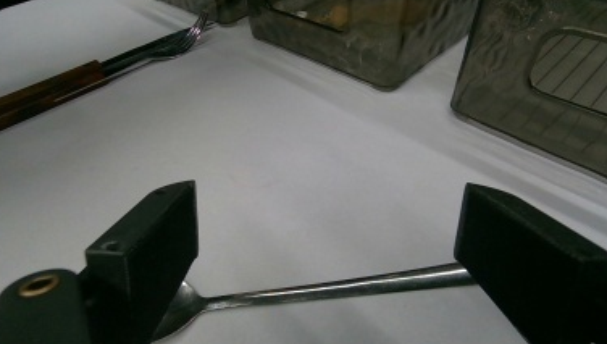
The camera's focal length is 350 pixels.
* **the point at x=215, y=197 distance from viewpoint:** 18.5 cm.
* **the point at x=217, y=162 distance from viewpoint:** 20.4 cm.
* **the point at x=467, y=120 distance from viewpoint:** 20.8 cm.
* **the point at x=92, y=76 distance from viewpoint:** 27.4 cm.
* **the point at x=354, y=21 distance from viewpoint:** 21.9 cm.
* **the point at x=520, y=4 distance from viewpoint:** 15.7 cm.
